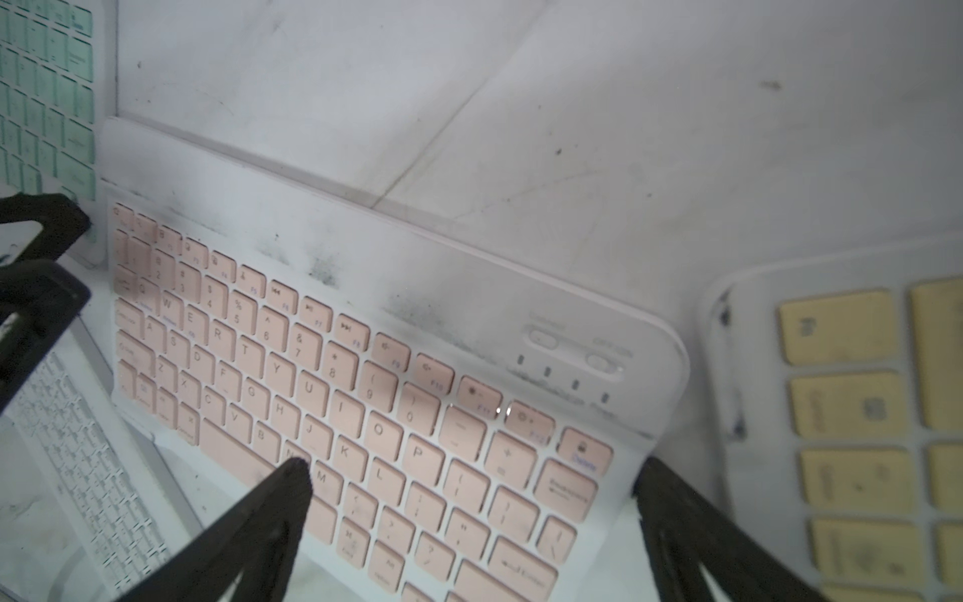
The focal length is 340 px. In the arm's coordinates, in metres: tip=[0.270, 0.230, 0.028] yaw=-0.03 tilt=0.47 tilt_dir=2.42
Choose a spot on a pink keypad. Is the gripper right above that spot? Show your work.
Pink keypad: pixel (365, 392)
Where the gripper would land: (489, 449)
Offset right in the image ≈ -0.047 m
Offset up in the image ≈ 0.010 m
Image right, in the arm's axes = (cos(yaw), sin(yaw)) = (cos(-0.03), sin(-0.03)) = (1.000, -0.030)
Image up, in the arm's axes = (-sin(yaw), cos(yaw)) = (0.030, 1.000)
Move = offset right * image right + offset up * image up = -0.047 * (1.000, -0.030) + 0.010 * (0.030, 1.000) = (-0.047, 0.011) m
Goal = tip + move = (0.270, 0.230) + (-0.047, 0.011) = (0.223, 0.241) m
Distance to move = sqrt((-0.047)^2 + 0.011^2) = 0.048 m
Lined up (within 0.02 m)? 0.048 >= 0.02, so no
